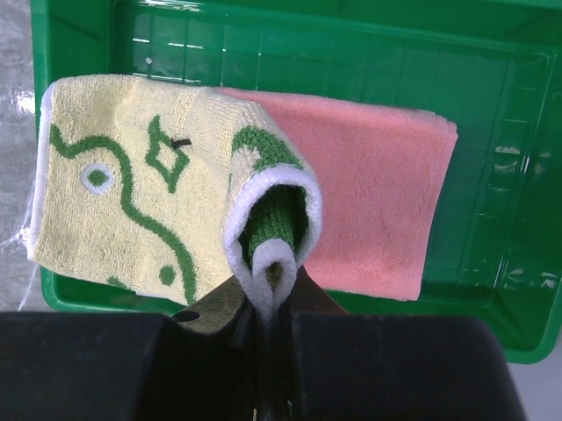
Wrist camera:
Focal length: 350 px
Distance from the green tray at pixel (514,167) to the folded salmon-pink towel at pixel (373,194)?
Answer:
0.134 metres.
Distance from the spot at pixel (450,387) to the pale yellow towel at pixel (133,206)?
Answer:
0.209 metres.
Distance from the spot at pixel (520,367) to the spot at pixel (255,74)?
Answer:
0.323 metres.
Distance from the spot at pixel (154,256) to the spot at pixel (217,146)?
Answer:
0.098 metres.
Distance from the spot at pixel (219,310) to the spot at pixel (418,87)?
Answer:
0.252 metres.
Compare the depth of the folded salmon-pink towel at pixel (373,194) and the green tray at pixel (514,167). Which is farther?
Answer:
The green tray.
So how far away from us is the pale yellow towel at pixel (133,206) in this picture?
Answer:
0.208 metres.
